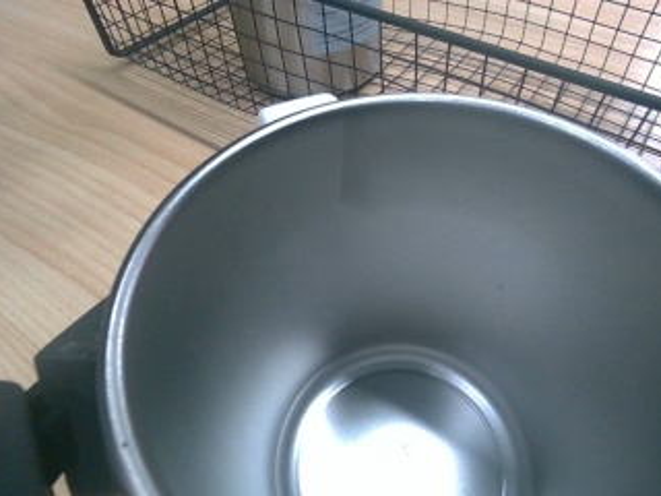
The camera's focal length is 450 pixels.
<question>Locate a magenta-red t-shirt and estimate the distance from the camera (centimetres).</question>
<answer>not in this picture</answer>
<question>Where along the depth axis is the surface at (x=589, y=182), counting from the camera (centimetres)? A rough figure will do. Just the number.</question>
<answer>8</answer>
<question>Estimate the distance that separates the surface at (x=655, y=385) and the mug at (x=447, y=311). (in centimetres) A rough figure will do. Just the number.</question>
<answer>5</answer>
